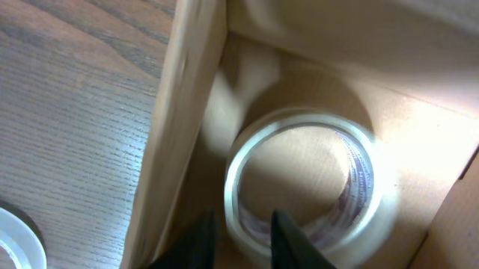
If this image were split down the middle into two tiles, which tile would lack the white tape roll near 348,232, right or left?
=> left
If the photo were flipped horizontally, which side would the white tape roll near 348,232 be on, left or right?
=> left
